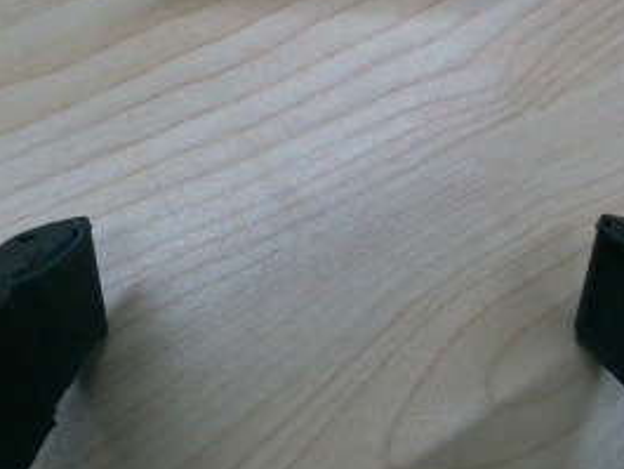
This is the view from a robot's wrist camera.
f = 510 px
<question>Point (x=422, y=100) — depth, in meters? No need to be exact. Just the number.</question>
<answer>0.12</answer>
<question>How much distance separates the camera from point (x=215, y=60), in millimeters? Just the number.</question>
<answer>122</answer>
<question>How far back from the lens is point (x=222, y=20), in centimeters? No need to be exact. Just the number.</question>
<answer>13</answer>
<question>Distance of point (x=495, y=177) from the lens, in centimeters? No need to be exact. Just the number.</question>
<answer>11</answer>
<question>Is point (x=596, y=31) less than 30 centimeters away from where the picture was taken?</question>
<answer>yes</answer>
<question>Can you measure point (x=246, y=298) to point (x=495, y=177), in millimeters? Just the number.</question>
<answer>59</answer>
